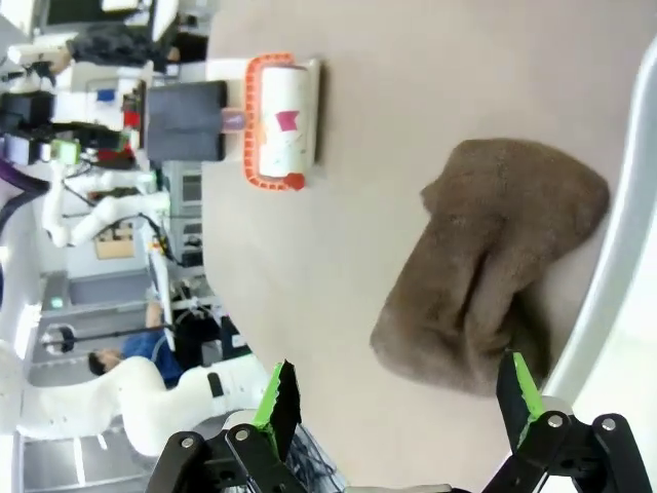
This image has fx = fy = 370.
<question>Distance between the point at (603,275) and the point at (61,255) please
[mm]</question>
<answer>About 6104 mm.</answer>
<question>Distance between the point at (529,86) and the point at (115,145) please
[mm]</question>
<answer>About 376 mm.</answer>
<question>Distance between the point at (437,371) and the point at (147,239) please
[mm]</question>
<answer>About 2799 mm.</answer>
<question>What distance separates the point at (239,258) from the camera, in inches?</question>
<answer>About 24 in.</answer>
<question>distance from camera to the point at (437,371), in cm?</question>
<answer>About 21 cm.</answer>
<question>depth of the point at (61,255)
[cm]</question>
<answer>About 469 cm.</answer>
